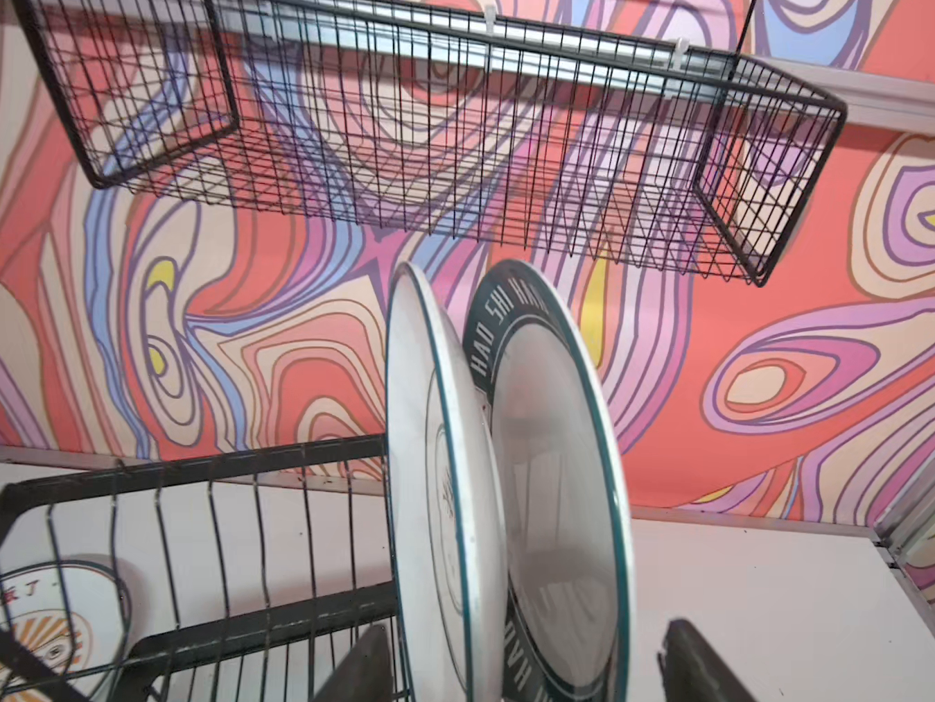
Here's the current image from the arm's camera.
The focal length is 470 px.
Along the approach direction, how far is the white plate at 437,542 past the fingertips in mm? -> Approximately 105 millimetres
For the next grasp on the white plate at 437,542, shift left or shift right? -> Left
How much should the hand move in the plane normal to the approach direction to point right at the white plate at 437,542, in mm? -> Left 37 millimetres, then down 77 millimetres
